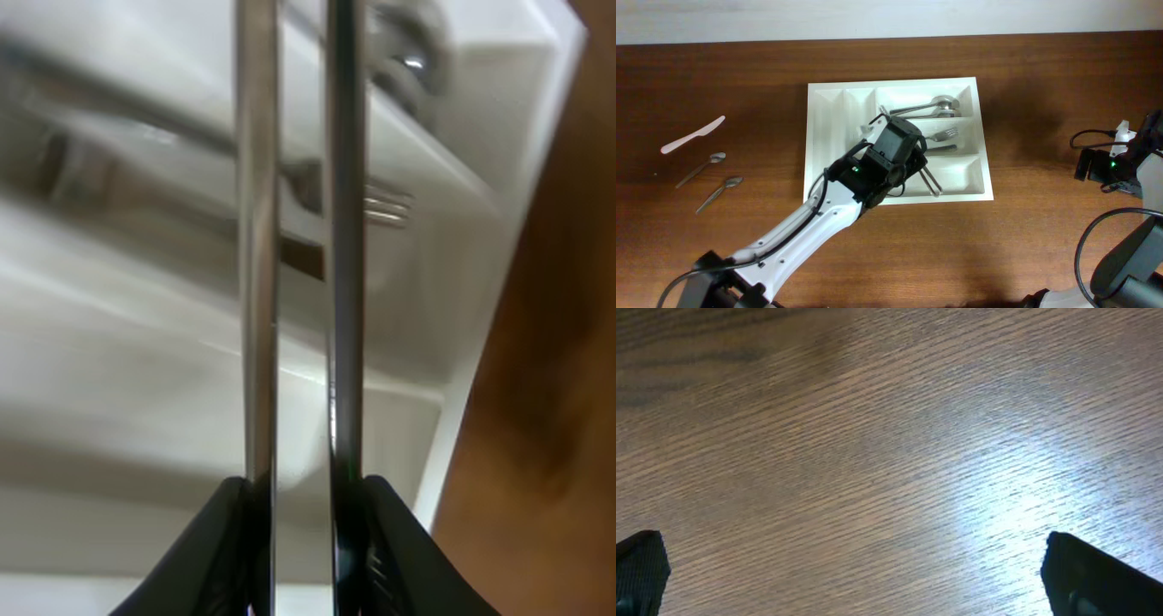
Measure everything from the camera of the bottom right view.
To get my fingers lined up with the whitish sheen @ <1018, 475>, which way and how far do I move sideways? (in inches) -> 3.0 to the right
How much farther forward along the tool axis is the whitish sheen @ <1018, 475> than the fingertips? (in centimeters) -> 8.0
